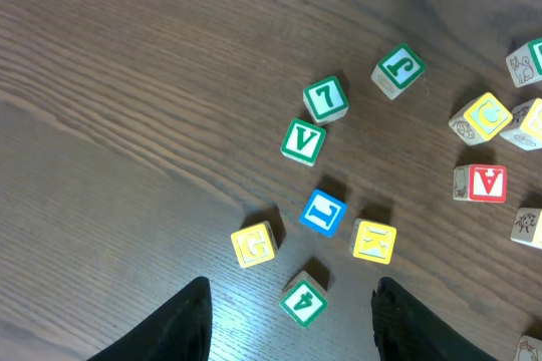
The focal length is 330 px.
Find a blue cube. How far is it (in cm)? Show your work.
Pixel: (323, 212)
Opposite edges: (307, 204), (340, 222)
Size in pixels = √((340 - 307)² + (222 - 204)²) = 38 px
Real size ≈ 3.0 cm
Depth = focal length · real size / size in pixels = 330 · 3.0 / 38 = 26.1 cm
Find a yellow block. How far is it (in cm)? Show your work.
Pixel: (254, 244)
Opposite edges: (236, 251), (273, 239)
Size in pixels = √((273 - 236)² + (251 - 239)²) = 39 px
Real size ≈ 3.2 cm
Depth = focal length · real size / size in pixels = 330 · 3.2 / 39 = 27.1 cm
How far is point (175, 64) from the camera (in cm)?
30.9
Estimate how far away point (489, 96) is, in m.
0.262
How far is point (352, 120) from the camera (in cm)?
29.7
